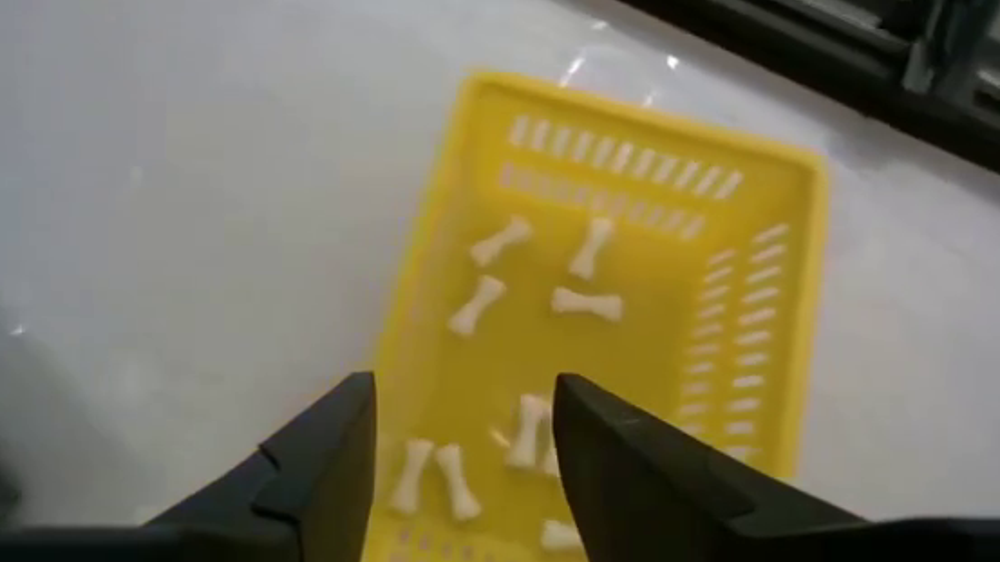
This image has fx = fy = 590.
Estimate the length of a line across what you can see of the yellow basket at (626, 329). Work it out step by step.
Actual size ≈ 11.5 cm
Edge pixels: (385, 322), (800, 429)
Size in the image = √((800 - 385)² + (429 - 322)²) = 429 px
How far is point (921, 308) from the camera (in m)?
0.220
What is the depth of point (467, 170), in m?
0.199
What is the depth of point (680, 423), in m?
0.201
